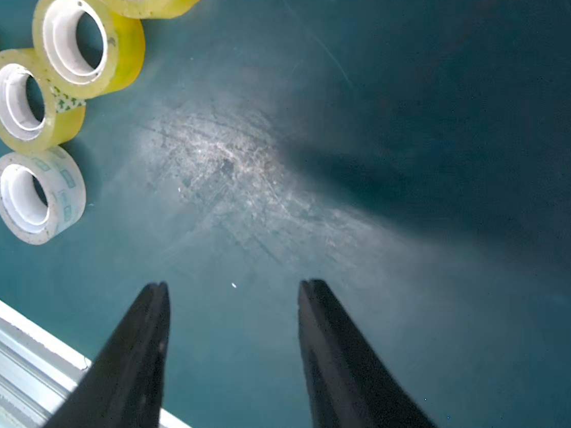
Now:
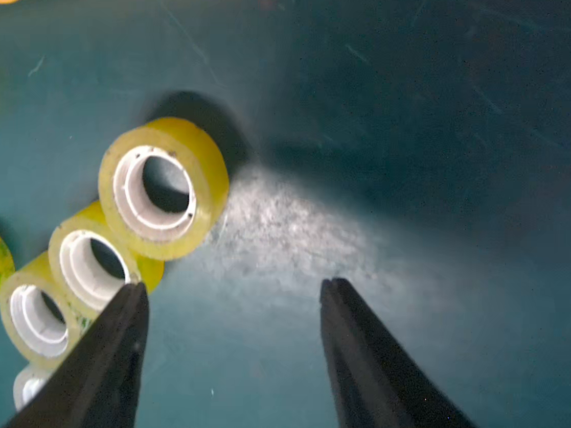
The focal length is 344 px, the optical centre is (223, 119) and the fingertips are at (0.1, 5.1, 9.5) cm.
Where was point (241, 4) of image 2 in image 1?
out of view
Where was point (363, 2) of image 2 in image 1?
out of view
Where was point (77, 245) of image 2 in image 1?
[61, 21]
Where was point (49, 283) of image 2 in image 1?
[31, 58]
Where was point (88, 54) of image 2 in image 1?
out of view
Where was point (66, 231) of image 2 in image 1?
out of view
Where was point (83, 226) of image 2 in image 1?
out of view
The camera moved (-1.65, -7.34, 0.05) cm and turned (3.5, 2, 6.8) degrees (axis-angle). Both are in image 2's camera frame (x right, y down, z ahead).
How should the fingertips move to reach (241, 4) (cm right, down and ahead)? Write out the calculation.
Same point in image 1: out of view, so can't triangulate
Depth: about 12.3 cm
Right of the camera: about 0.6 cm
Down from the camera: about -3.8 cm
Offset = (right, down, depth) - fingertips = (0.6, -3.8, 12.3) - (0.1, 5.1, 9.5) = (0.5, -8.9, 2.8) cm
Is that point where the fingertips would close? no
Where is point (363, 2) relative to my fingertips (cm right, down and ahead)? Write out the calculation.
Same point in image 1: out of view, so can't triangulate
Depth: about 11.0 cm
Right of the camera: about 4.5 cm
Down from the camera: about -3.5 cm
Offset = (right, down, depth) - fingertips = (4.5, -3.5, 11.0) - (0.1, 5.1, 9.5) = (4.4, -8.6, 1.5) cm
Is that point where the fingertips would close? no
